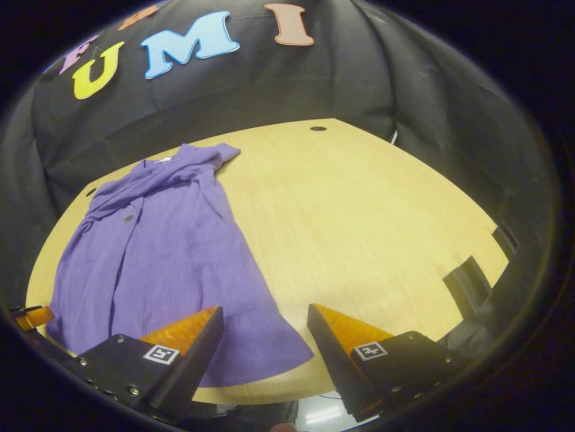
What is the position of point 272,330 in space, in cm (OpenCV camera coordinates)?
(-0.9, 10.5, 12.9)

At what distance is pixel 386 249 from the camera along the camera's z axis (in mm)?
185

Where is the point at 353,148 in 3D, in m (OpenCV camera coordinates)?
(0.149, -0.169, 0.387)

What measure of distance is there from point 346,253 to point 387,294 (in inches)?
2.54

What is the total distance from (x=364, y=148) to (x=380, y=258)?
0.313 m

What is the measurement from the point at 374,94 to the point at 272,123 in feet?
1.358

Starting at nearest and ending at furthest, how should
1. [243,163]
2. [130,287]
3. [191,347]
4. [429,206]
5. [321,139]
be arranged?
[191,347] < [130,287] < [429,206] < [243,163] < [321,139]

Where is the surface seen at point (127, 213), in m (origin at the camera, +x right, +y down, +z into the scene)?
(-0.284, -0.007, 0.255)

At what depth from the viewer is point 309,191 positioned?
10.77 inches

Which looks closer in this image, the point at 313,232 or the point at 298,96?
the point at 313,232

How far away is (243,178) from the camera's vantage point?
32.0cm

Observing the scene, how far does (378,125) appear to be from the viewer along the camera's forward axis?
60.8 centimetres

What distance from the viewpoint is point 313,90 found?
54.2 cm

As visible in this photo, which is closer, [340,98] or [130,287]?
[130,287]

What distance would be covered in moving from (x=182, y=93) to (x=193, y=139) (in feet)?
0.660

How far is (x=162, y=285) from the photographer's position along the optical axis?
0.157m

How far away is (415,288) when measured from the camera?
0.471ft

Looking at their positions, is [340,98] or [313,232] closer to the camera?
[313,232]

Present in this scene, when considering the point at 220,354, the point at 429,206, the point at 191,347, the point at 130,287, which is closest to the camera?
the point at 191,347

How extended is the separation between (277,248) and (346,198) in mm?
125

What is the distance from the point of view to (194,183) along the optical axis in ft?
0.996

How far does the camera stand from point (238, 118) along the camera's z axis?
56.4 centimetres

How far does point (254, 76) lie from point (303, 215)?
0.576 meters
